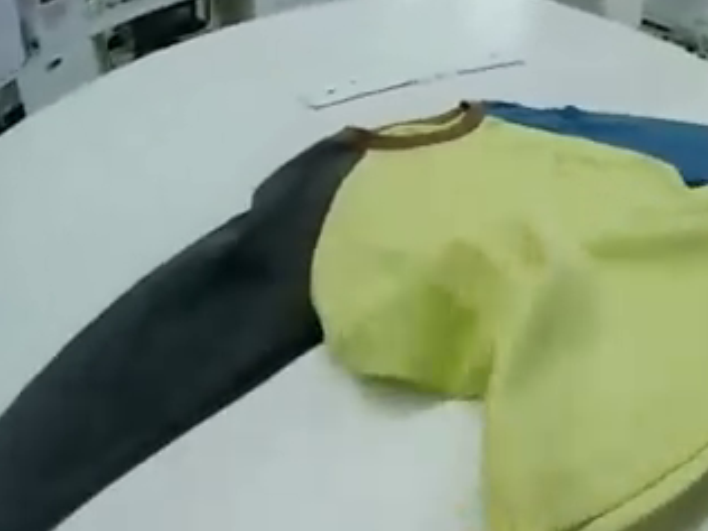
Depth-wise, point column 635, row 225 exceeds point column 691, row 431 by 4.4 in.
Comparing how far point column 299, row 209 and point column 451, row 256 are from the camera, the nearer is point column 451, row 256.
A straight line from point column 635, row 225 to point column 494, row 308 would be 4.8 in long.
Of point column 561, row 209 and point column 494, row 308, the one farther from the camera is point column 561, row 209.
